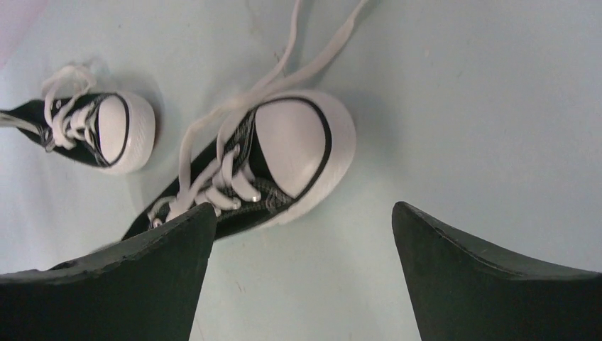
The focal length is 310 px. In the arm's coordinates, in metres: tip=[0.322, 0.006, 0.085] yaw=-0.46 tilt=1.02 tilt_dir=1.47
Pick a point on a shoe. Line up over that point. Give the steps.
Shoe: at (272, 165)
Spot straight below the gripper: (358, 199)
Error right in the picture ≈ -0.041 m
Error up in the picture ≈ 0.023 m
Picture right, in the arm's axes = (cos(yaw), sin(yaw)) = (cos(-0.46), sin(-0.46)) = (0.896, -0.444)
Picture up, in the arm's axes = (-sin(yaw), cos(yaw)) = (0.444, 0.896)
Move = error right × picture right + error up × picture up = -0.041 × (0.896, -0.444) + 0.023 × (0.444, 0.896) = (-0.027, 0.039) m
Goal = tip + move = (0.322, 0.006) + (-0.027, 0.039) = (0.295, 0.045) m
Length of the move = √((-0.027)² + 0.039²) = 0.047 m
Lined up already (within 0.02 m)? 0.047 ≥ 0.02, so no
